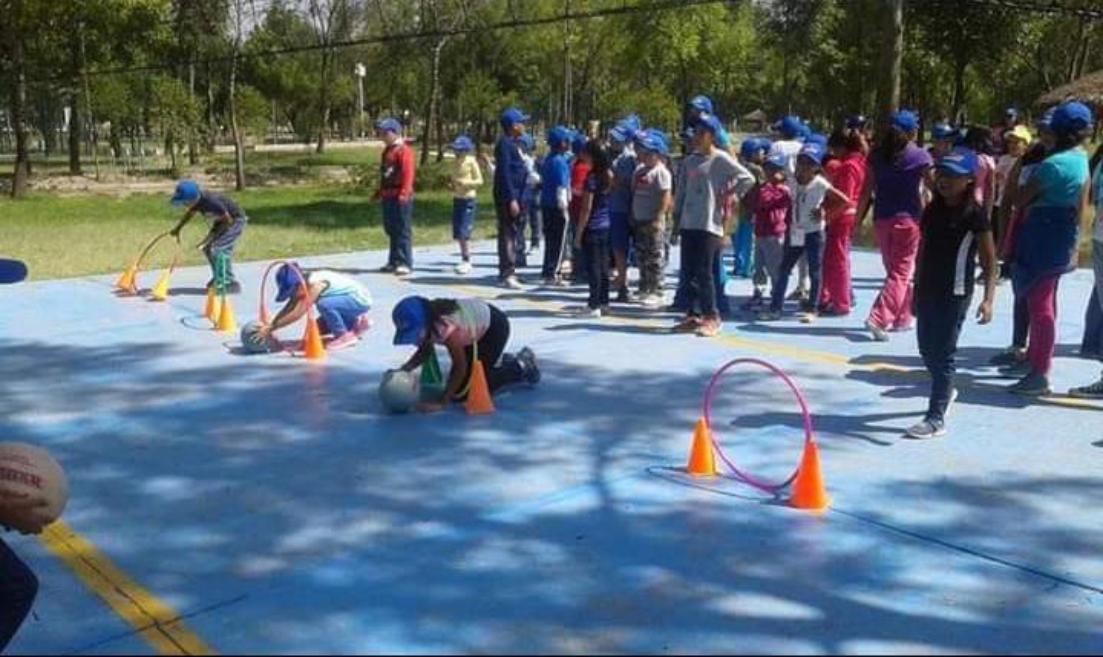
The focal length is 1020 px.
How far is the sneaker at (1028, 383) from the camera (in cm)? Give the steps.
Edges: (1010, 388), (1052, 388)
True size across the line of sight: about 28.0 cm
Size in pixels = 1052 - 1010 = 42 px
Depth = focal length * true size / size in pixels = 1020 * 28.0 / 42 = 680.0 cm
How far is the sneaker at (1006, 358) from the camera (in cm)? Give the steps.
Edges: (990, 365), (1023, 350)
True size across the line of sight: about 27.6 cm
Size in pixels = sqrt((1023 - 990)^2 + (365 - 350)^2) = 36 px
Depth = focal length * true size / size in pixels = 1020 * 27.6 / 36 = 782.0 cm
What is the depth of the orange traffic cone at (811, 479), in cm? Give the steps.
Edges: (814, 439), (798, 509)
True size across the line of sight: about 33.6 cm
Size in pixels = sqrt((814 - 798)^2 + (509 - 439)^2) = 72 px
Depth = focal length * true size / size in pixels = 1020 * 33.6 / 72 = 476.0 cm
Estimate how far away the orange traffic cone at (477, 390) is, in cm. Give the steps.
Edges: (474, 359), (488, 413)
True size across the line of sight: about 35.2 cm
Size in pixels = sqrt((488 - 474)^2 + (413 - 359)^2) = 56 px
Depth = focal length * true size / size in pixels = 1020 * 35.2 / 56 = 641.1 cm
